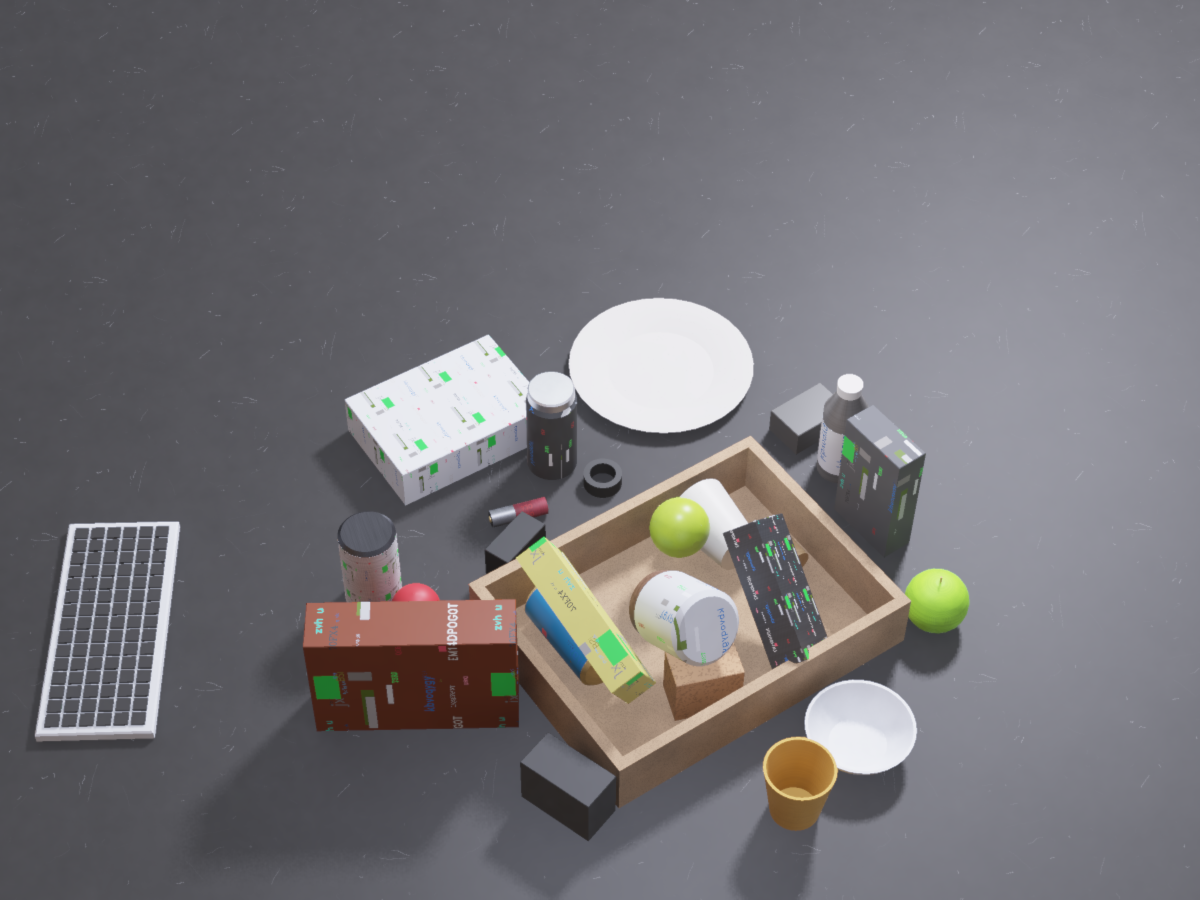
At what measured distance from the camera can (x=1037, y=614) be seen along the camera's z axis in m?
2.48

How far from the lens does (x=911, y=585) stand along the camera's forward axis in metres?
2.44

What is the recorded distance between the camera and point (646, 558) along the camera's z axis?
2531 millimetres

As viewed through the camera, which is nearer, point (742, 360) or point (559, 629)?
point (559, 629)

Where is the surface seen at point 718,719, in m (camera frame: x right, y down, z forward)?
(0.128, 0.292, 2.310)

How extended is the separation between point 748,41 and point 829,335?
2.016ft

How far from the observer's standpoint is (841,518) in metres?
2.58

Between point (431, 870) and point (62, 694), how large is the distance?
0.47 metres

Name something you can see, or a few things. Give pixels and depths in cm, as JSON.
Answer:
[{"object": "cup", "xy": [798, 781], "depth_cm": 231.6}]

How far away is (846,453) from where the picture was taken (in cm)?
249.9

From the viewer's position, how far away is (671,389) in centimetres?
270.9

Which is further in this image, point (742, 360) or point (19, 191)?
point (19, 191)

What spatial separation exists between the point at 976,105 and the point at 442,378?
3.131ft

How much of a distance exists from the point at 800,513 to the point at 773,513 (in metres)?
0.07

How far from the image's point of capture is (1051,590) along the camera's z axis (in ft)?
8.23

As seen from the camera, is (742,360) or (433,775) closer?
(433,775)

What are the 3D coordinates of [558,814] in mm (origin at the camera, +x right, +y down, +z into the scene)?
(-45, 391, 2286)

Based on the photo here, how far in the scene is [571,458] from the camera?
2.59 meters
